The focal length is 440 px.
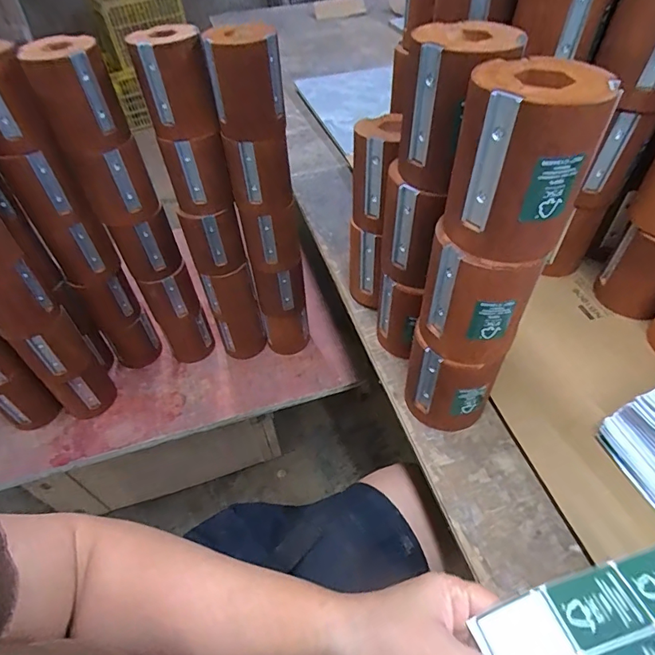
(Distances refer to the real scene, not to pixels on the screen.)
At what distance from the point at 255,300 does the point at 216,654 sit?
0.534 meters

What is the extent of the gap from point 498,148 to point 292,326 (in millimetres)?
555

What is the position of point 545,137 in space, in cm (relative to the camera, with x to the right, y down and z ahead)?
(11.6, -10.1, 23.2)

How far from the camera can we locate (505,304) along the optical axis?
12.22 inches

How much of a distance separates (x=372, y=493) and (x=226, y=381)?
376 mm

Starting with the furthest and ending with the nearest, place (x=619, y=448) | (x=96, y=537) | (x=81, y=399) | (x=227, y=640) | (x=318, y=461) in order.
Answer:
(x=318, y=461)
(x=81, y=399)
(x=619, y=448)
(x=96, y=537)
(x=227, y=640)

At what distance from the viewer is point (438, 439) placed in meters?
0.420

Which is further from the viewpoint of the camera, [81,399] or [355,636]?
[81,399]

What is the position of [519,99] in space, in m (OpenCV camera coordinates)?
(0.100, -0.119, 0.229)

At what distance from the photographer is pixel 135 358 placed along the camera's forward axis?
78.3 cm

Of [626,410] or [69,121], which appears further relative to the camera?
[69,121]

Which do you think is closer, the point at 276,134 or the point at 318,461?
the point at 276,134

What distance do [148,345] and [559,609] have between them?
723 mm

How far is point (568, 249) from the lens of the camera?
519mm

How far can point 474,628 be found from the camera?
0.253 m

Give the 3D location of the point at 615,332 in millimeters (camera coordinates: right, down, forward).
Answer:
(318, 6, 484)

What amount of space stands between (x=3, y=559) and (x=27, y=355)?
0.492 metres

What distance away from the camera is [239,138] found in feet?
1.724

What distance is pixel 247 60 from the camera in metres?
0.469

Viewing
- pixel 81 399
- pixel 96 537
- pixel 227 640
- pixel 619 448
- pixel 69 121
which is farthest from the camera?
pixel 81 399

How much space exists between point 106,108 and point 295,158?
396 millimetres

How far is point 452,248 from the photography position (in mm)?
307

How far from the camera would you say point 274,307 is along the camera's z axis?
2.434ft
